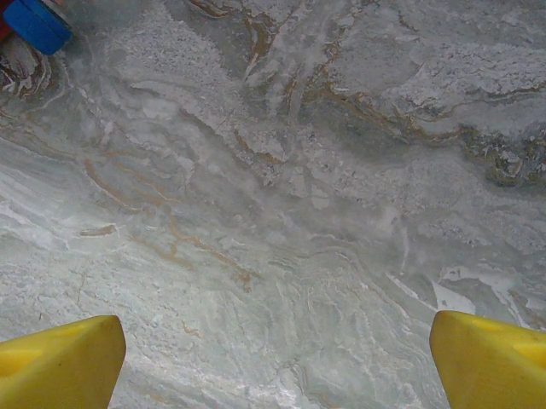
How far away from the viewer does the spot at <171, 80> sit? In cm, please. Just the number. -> 22.9
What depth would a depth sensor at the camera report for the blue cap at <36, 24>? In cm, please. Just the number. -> 19.7
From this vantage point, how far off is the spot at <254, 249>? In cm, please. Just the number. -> 21.7
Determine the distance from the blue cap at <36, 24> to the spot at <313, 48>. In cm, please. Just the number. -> 17.2
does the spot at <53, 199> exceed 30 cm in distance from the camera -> No.
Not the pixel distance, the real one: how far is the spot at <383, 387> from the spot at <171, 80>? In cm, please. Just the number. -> 24.6
